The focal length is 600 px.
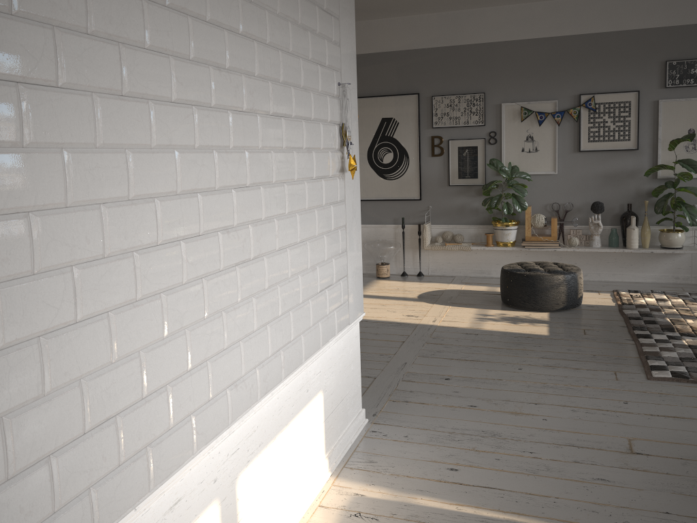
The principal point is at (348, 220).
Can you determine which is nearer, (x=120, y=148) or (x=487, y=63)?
(x=120, y=148)

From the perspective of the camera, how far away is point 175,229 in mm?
1568

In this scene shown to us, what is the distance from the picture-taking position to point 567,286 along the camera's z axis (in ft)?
17.2

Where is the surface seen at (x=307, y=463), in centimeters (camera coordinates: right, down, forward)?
(-17, 100, 248)

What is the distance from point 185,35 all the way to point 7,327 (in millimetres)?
878

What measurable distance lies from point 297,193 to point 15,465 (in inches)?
54.9

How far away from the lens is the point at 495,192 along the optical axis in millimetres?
6794

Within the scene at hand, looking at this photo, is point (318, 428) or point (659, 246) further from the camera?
point (659, 246)

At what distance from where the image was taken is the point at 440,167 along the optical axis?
696 cm

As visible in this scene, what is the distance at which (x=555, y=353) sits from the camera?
4.20 m

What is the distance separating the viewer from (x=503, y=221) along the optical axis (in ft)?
21.3

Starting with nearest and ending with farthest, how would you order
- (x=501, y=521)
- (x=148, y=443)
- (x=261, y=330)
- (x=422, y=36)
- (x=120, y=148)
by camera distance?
1. (x=120, y=148)
2. (x=148, y=443)
3. (x=261, y=330)
4. (x=501, y=521)
5. (x=422, y=36)

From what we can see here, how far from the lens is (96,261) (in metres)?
1.30

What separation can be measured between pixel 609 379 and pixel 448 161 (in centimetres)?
363

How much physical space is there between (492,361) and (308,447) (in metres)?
1.94

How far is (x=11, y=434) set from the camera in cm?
109

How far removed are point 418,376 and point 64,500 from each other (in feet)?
9.34

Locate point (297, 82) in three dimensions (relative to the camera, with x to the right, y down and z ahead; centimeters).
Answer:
(-20, -53, 231)

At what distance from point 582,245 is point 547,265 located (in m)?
1.09

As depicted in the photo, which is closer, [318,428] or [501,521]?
[501,521]

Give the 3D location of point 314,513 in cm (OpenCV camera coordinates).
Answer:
(-14, 116, 239)

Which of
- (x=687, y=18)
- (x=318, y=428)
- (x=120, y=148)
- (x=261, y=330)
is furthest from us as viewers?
(x=687, y=18)

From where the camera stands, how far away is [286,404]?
2287 mm
